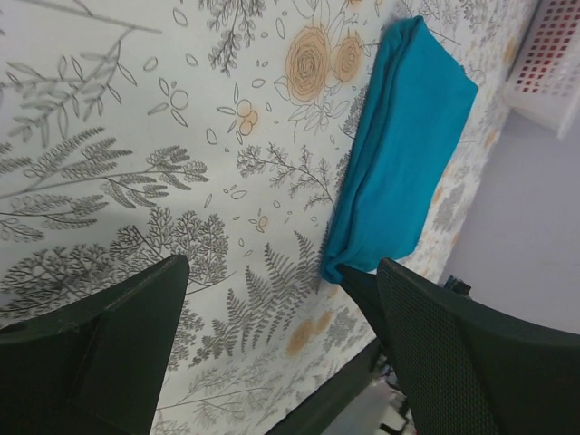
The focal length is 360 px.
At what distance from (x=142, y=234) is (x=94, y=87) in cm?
6.2

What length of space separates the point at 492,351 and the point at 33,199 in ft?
0.443

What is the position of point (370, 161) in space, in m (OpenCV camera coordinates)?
(0.065, -0.044, 0.266)

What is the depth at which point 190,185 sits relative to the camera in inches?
6.46

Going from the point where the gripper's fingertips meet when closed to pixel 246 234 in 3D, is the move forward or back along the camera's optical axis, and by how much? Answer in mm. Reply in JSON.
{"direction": "forward", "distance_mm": 60}

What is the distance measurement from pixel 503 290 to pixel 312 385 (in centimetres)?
63.8

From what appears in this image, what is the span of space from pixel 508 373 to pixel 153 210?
136 mm

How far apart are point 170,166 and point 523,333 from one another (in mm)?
134

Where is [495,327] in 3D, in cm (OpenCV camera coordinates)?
(4.5, 2.3, 7.5)

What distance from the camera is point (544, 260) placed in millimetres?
770

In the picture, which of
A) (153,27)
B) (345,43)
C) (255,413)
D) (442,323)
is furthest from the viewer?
(255,413)

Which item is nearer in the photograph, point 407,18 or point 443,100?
point 407,18

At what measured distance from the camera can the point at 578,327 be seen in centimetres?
75.5

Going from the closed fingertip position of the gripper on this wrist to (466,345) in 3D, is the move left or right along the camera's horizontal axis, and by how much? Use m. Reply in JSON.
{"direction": "right", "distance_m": 0.041}

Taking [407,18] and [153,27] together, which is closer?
[153,27]

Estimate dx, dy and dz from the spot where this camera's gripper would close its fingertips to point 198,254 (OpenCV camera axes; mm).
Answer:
(-43, -1, 36)

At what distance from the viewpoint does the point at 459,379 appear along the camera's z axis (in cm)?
7.9

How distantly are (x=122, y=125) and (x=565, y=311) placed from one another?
95.3cm

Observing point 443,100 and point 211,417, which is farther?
point 443,100

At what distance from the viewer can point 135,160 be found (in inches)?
5.44

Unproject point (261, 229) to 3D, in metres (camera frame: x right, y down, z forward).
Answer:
(-0.013, 0.006, 0.220)

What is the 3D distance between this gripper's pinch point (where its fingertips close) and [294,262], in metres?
0.120

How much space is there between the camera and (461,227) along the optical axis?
0.817m

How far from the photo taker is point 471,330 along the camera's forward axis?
0.245 ft

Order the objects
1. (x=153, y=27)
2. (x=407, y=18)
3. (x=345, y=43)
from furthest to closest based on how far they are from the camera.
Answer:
(x=407, y=18) → (x=345, y=43) → (x=153, y=27)

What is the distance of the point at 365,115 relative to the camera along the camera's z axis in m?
0.256

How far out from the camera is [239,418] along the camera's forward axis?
0.978 ft
